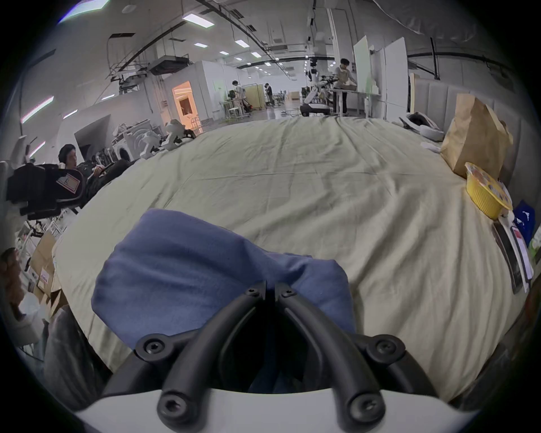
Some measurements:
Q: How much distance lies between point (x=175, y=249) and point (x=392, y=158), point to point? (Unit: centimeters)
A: 46.5
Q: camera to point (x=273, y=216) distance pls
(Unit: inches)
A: 8.2
